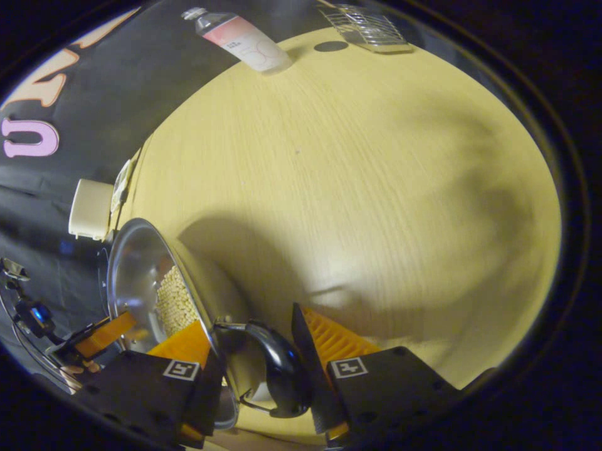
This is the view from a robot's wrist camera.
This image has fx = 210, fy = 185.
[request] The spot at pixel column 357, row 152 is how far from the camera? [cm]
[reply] Its depth is about 15.0cm.
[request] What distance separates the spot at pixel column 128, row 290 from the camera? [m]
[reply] 0.192m from the camera.
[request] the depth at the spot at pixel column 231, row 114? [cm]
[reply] Its depth is about 23.3cm.
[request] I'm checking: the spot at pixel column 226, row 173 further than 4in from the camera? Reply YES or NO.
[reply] YES
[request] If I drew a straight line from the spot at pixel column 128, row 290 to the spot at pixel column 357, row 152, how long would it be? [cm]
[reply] The distance is about 33.7cm.
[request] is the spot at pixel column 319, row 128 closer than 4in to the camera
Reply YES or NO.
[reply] NO
